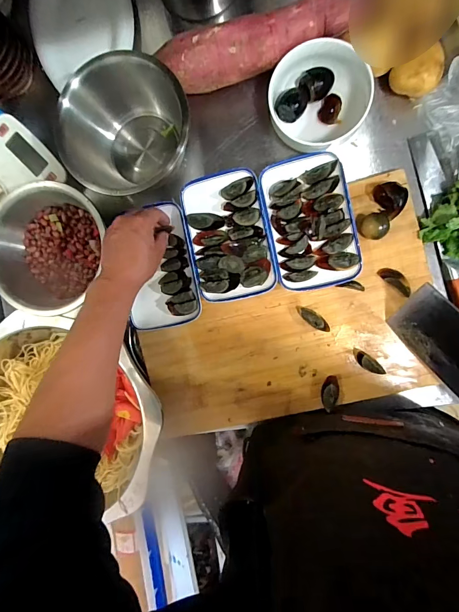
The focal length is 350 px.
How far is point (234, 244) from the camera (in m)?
0.513
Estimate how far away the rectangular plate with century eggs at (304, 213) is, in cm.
50.9
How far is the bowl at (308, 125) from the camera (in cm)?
49.6
